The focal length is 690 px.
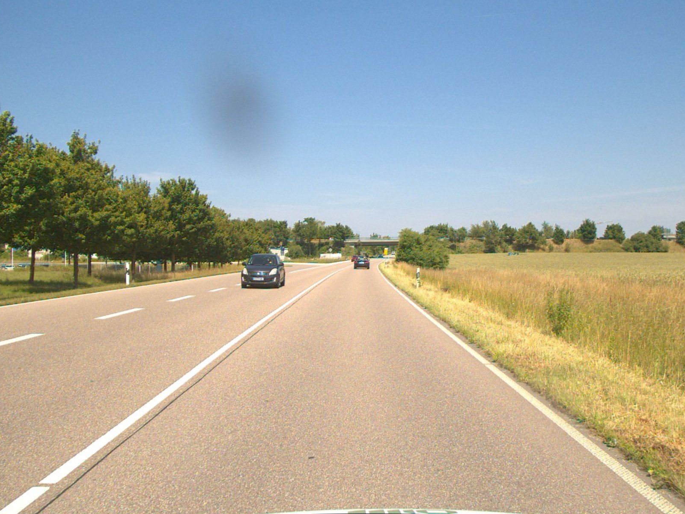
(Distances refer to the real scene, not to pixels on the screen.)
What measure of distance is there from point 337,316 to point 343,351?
6.10 m

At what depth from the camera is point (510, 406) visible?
7.04 meters

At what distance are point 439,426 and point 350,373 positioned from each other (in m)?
2.89

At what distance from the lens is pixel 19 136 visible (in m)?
29.1

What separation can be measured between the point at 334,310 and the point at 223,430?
13.1 m

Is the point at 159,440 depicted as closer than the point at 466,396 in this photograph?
Yes

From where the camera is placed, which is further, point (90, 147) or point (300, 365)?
point (90, 147)

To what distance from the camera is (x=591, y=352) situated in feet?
37.8

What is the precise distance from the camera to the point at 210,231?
59669 mm

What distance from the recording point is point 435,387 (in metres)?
8.10

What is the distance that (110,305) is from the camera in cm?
2034

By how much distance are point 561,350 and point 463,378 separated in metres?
3.18

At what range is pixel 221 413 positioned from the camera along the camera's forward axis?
22.1 ft

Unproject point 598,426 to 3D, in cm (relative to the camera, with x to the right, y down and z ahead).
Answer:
(229, 145, 612)

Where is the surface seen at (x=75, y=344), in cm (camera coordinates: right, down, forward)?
(-443, 138, 1168)

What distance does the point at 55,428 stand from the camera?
6.11 meters

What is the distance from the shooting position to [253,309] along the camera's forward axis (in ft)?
62.1

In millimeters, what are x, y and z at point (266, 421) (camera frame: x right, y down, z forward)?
(-692, 1439, 6393)

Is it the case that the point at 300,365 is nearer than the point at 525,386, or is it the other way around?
the point at 525,386

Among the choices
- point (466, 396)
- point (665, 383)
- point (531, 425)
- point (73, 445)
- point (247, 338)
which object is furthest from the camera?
point (247, 338)

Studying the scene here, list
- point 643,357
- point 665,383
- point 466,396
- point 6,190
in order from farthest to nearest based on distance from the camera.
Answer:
point 6,190
point 643,357
point 665,383
point 466,396

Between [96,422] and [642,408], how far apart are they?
5.09 meters

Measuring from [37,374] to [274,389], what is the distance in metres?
3.13
